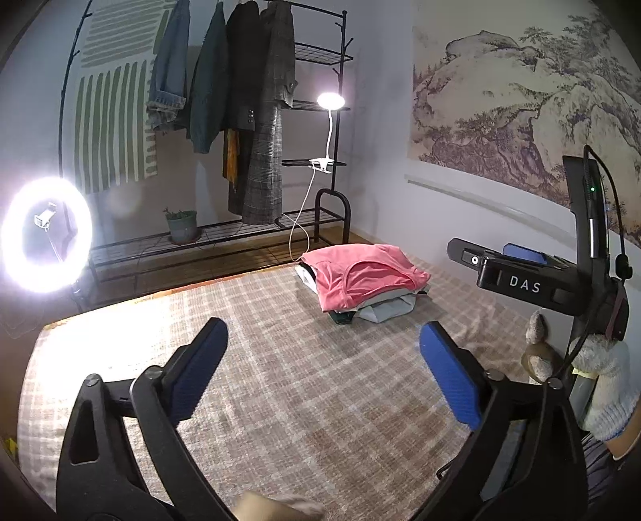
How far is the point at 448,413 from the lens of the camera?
26.8cm

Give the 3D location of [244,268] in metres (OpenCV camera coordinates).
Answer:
(-0.405, 0.081, 1.247)

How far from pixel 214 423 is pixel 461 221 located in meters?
1.23

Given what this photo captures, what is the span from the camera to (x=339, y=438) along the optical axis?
0.25m

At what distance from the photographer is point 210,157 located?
1.27 m

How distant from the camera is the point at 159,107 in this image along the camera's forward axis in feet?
1.83

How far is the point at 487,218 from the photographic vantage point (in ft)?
3.08

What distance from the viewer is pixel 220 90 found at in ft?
2.18

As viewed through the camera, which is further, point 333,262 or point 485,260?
point 333,262

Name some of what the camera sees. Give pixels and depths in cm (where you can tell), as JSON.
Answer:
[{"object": "grey-green garment", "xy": [385, 309], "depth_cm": 49.3}, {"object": "plaid-covered table", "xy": [281, 385], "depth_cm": 32.4}, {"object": "landscape painting", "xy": [521, 99]}, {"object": "black clothes rack", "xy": [341, 72], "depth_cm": 105.9}, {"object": "bright ring light", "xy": [46, 234]}, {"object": "potted plant", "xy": [182, 224], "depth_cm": 95.0}]

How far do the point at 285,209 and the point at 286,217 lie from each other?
0.35 m

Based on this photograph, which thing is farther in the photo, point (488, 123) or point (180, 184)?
point (180, 184)

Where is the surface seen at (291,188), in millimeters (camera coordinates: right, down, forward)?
(-203, -442, 1639)

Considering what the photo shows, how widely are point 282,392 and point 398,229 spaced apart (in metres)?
1.32

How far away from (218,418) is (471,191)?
1213mm

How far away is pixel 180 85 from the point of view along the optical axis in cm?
55.6

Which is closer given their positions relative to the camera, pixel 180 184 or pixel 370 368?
pixel 370 368

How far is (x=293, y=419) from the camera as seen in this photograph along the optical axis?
0.891 ft
